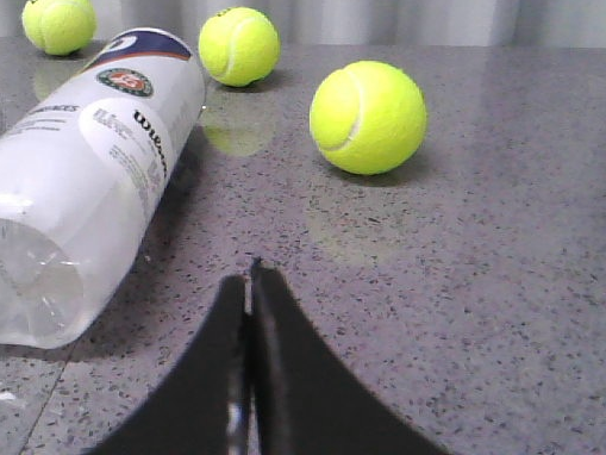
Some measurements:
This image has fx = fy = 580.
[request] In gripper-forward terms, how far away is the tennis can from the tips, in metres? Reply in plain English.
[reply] 0.089 metres along the approach axis.
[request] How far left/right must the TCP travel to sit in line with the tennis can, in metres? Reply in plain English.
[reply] Roughly 0.065 metres left for the tennis can.
